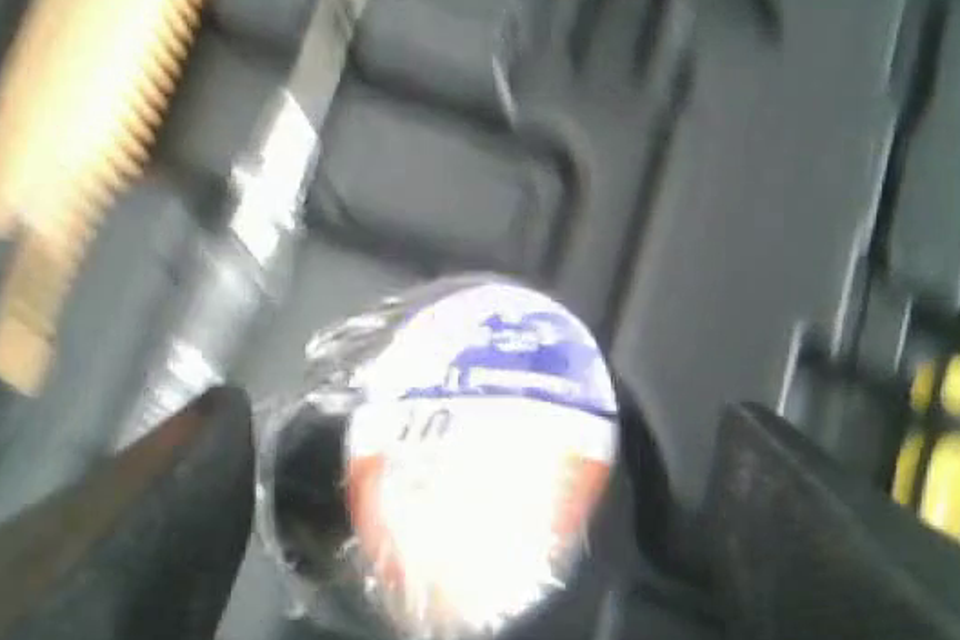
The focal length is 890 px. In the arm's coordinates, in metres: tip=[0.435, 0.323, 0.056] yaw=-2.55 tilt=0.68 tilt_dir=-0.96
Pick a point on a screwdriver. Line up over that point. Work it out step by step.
Screwdriver: pixel (959, 475)
Where the gripper would land: (468, 502)
Gap right in the picture ≈ 0.094 m
Gap up in the picture ≈ 0.005 m
Picture right, in the arm's axes = (cos(yaw), sin(yaw)) = (cos(-2.55), sin(-2.55)) = (-0.830, -0.558)
Picture up, in the arm's axes = (-sin(yaw), cos(yaw)) = (0.558, -0.830)
Move = gap right × picture right + gap up × picture up = 0.094 × (-0.830, -0.558) + 0.005 × (0.558, -0.830) = (-0.075, -0.057) m
Target = tip + move = (0.435, 0.323) + (-0.075, -0.057) = (0.360, 0.266) m
Length of the move = √((-0.075)² + (-0.057)²) = 0.094 m
Lined up before the move (within 0.02 m)? 0.094 ≥ 0.02, so no
